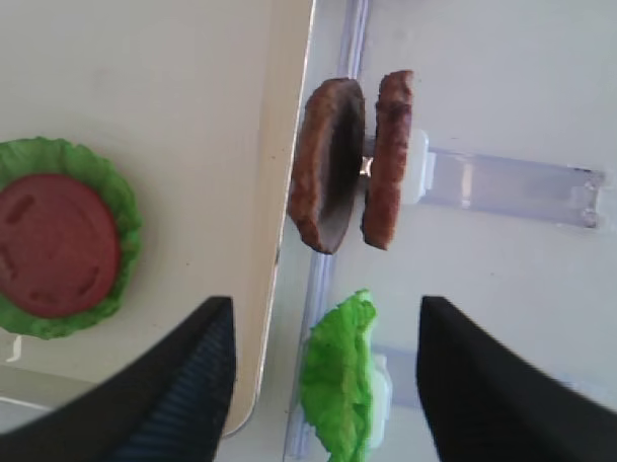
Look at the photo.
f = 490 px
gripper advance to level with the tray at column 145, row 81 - 0.217 m
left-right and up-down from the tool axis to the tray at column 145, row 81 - left: 0.111 m, up: 0.039 m
